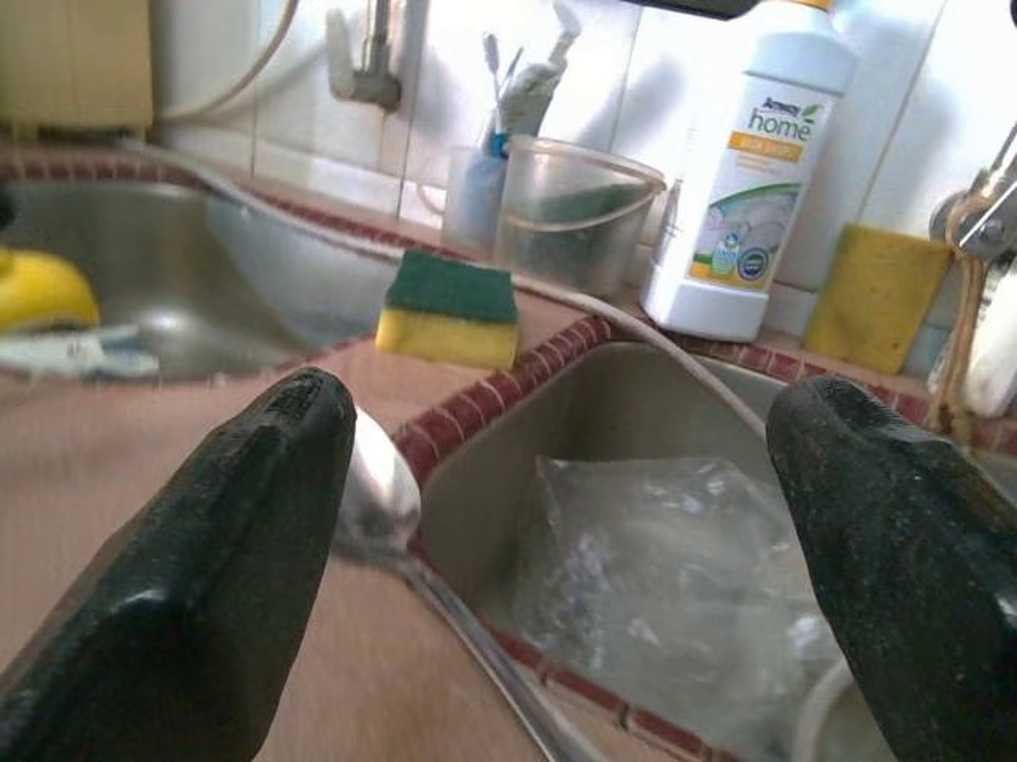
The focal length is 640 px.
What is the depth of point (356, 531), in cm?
17.0
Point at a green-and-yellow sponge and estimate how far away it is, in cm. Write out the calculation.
Position in the image: (450, 310)
Edge pixels: (387, 297), (516, 323)
Size in the image = √((516 - 387)² + (323 - 297)²) = 132 px
Real size ≈ 6.3 cm
Depth = focal length · real size / size in the image = 640 · 6.3 / 132 = 30.5 cm
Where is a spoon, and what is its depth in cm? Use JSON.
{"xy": [378, 511], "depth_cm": 17.7}
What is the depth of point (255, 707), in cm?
6.7
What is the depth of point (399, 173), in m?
0.602
